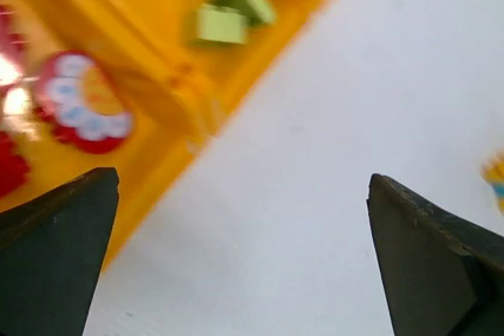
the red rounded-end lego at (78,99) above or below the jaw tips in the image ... above
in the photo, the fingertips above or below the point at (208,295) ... above
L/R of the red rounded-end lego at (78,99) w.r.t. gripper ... left
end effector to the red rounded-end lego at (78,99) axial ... 9.3 cm
